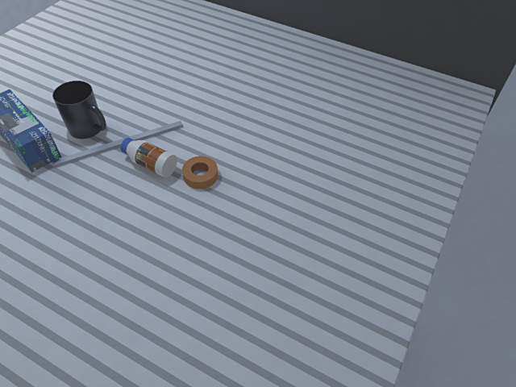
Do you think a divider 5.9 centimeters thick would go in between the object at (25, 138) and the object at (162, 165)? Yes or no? yes
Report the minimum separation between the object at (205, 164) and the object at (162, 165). around 1.6 centimeters
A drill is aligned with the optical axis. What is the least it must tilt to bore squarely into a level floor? around 39°
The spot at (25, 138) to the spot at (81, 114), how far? around 10.6 centimeters
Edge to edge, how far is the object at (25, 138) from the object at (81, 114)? around 3.9 centimeters
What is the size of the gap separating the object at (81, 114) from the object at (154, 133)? around 2.6 centimeters
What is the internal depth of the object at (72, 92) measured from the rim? around 8.4 centimeters
